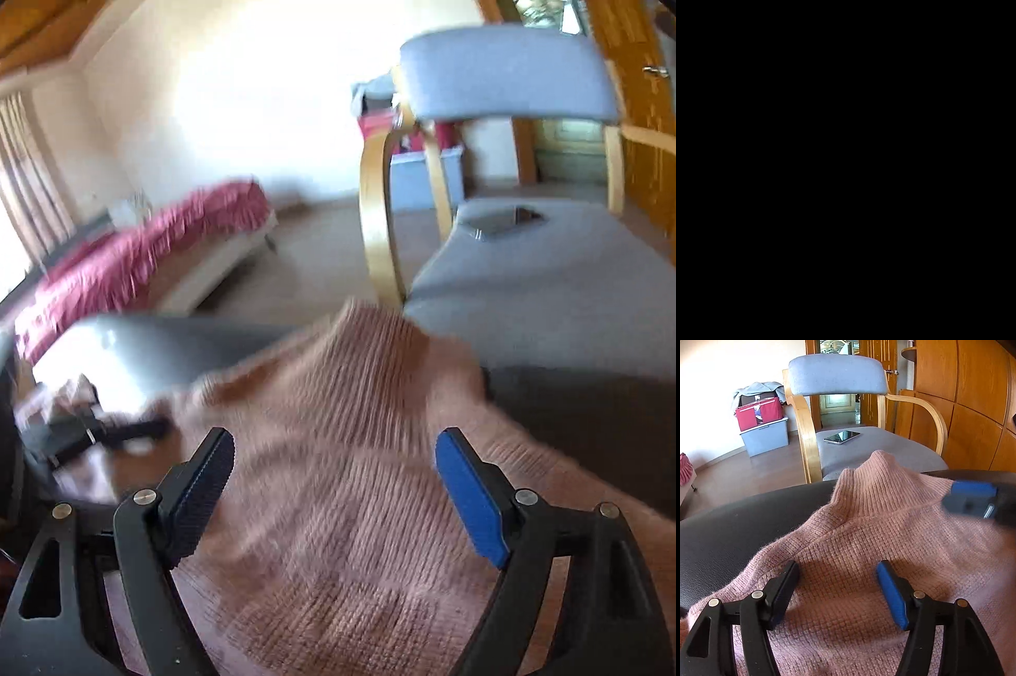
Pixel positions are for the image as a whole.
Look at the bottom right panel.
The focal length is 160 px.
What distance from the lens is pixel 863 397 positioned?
214.4 cm

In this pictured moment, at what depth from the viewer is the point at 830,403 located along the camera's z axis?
9.135ft

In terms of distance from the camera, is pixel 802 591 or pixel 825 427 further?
pixel 825 427

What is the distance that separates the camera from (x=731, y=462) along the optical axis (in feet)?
5.294

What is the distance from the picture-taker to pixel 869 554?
4.96 inches

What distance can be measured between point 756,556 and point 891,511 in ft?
0.445

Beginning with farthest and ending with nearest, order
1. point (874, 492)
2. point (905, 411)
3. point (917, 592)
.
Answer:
point (905, 411) > point (874, 492) > point (917, 592)

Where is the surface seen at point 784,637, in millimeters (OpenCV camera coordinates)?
(-39, 82, 70)

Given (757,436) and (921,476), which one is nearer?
(921,476)

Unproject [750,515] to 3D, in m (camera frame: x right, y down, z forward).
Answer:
(-0.120, 0.008, 0.172)

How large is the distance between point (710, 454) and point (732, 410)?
0.812 metres

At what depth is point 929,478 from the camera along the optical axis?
0.208 metres

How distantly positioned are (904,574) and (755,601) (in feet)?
0.352

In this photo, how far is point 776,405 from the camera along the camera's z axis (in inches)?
53.40

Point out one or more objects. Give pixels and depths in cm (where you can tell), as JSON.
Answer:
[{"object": "phone", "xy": [842, 436], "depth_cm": 58.7}, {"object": "grey upholstered chair", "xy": [841, 378]}, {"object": "pink knitted sweater", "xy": [866, 536], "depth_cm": 13.7}]

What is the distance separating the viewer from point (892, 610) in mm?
74

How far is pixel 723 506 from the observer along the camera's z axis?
184 millimetres

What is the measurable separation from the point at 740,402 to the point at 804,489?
186.8 cm
